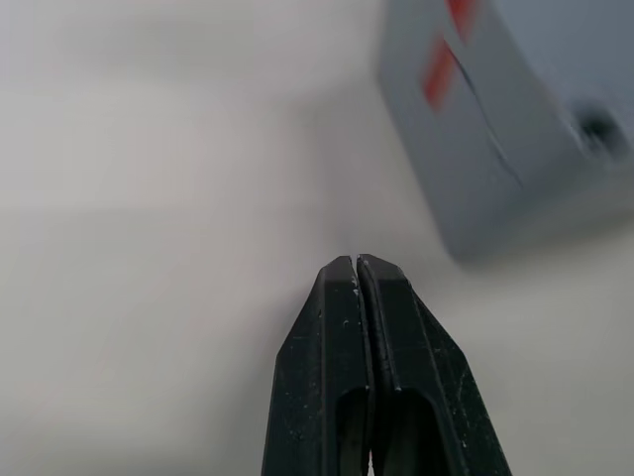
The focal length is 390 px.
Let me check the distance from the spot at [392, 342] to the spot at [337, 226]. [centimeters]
It's about 6.1 cm.

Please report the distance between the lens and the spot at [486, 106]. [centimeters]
It's about 8.3 cm away.

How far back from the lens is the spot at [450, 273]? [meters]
0.111 m from the camera.

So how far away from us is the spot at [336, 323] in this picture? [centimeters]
About 6.6 cm from the camera.

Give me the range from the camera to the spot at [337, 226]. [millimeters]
It's 121 mm away.

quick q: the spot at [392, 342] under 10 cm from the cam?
Yes

